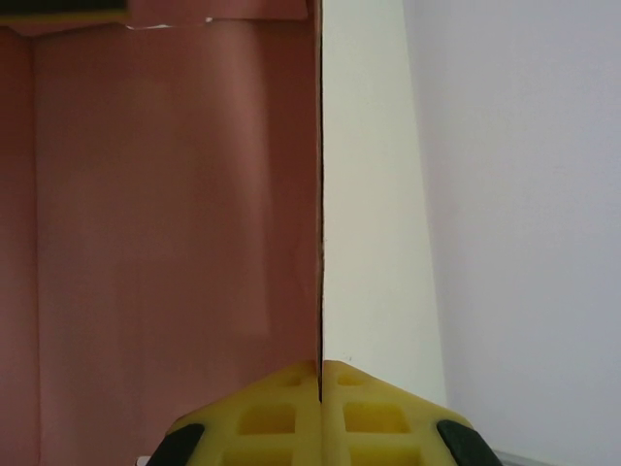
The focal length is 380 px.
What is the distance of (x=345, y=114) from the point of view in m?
0.32

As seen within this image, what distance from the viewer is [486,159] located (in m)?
0.47

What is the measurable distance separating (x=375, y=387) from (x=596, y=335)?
0.52 meters

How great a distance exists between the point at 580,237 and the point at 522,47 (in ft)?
0.75

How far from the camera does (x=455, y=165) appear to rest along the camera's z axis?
488 millimetres

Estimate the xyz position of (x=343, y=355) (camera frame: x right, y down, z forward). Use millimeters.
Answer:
(26, 101, 311)

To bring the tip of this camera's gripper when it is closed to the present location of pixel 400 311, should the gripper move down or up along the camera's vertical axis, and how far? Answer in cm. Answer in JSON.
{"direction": "down", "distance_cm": 5.2}

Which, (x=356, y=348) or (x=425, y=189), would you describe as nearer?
(x=356, y=348)

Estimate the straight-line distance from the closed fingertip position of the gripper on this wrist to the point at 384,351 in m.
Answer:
0.31

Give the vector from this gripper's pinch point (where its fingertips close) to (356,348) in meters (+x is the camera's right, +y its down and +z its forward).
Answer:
(0.038, 0.066, 0.239)

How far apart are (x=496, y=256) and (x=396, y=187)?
191mm

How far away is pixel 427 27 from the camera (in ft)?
1.49

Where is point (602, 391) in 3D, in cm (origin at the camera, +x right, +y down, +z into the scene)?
(36.8, 20.2, 47.7)

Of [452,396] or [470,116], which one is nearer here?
[470,116]

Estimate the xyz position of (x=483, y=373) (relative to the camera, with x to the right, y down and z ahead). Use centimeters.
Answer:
(25.2, 20.7, 55.4)

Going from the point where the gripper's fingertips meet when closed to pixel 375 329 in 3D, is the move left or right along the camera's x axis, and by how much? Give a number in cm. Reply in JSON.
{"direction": "right", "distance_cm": 5.9}

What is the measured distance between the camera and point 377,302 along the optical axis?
0.37 meters

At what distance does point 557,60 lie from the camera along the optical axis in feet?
1.31

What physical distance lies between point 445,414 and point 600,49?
468mm

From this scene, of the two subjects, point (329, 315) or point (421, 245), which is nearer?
point (329, 315)

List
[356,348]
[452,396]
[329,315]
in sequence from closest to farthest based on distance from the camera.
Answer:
[329,315] → [356,348] → [452,396]

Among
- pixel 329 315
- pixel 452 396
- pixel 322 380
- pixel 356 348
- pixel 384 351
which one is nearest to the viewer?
pixel 322 380

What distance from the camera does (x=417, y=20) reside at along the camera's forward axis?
0.46 metres

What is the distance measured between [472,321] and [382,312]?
0.750 ft

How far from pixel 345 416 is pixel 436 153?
0.47 meters

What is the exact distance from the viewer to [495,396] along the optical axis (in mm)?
556

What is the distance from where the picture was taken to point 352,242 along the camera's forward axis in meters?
0.33
